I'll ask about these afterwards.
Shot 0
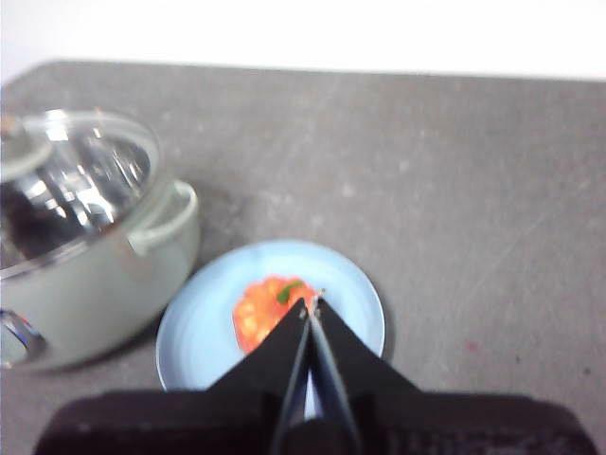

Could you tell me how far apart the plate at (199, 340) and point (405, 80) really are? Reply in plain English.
Around 21.6 inches, point to point.
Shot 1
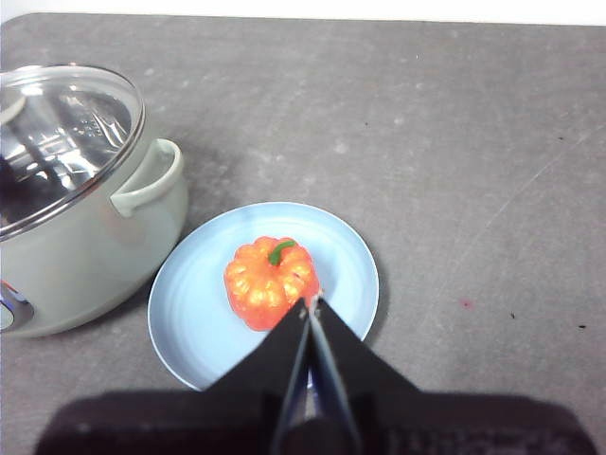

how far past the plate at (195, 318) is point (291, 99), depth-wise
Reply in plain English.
by 8.4 inches
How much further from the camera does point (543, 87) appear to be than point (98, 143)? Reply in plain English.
3.8 inches farther.
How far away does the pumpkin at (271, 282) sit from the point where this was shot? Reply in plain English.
Close to 13.0 inches.
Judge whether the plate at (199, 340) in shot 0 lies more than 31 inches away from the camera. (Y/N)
N
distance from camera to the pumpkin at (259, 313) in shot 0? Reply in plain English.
About 13.7 inches from the camera.
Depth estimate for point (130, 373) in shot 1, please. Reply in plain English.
I'd say 14.0 inches.
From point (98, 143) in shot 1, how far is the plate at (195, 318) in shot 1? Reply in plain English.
Approximately 8.7 inches.
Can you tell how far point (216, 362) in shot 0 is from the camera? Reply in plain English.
Point (216, 362) in shot 0 sits about 14.9 inches away.
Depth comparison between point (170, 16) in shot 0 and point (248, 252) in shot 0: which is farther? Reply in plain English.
point (170, 16) in shot 0
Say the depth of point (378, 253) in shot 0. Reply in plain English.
Its depth is about 18.0 inches.
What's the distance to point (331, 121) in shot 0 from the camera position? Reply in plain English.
The depth is 25.6 inches.
